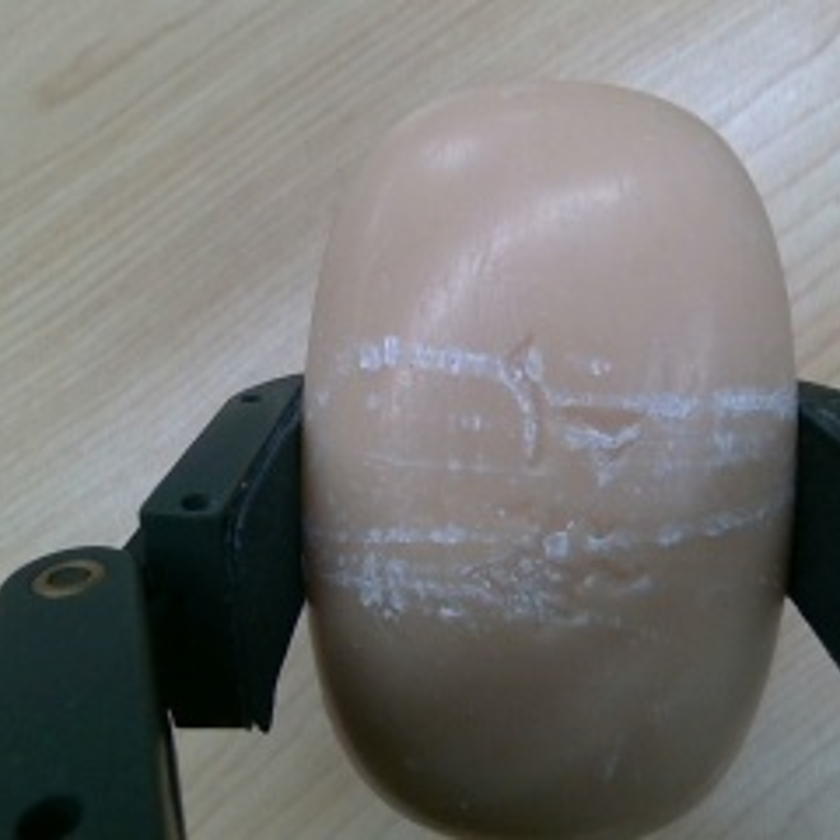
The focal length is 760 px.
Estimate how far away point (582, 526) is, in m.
0.070
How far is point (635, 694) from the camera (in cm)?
7.2
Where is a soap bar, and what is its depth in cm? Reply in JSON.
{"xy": [551, 397], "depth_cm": 6.9}
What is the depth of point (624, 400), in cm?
6.9
